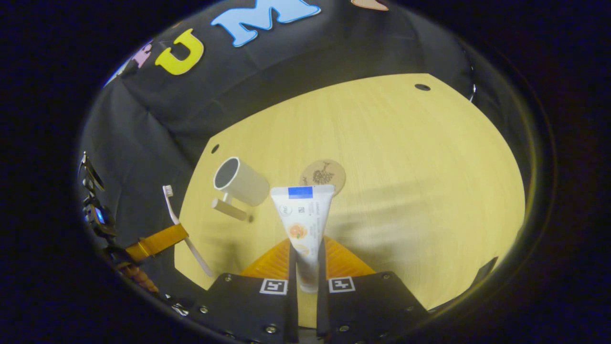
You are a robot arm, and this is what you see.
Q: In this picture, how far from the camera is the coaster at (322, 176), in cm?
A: About 30.7 centimetres.
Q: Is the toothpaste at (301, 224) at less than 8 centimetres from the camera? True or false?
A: False.
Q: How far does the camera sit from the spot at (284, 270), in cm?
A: 8.4 centimetres from the camera.
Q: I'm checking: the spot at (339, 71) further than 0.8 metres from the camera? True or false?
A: False.
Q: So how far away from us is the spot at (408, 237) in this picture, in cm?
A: Roughly 18.2 centimetres from the viewpoint.
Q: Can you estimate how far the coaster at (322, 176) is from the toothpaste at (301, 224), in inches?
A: That's roughly 8.3 inches.
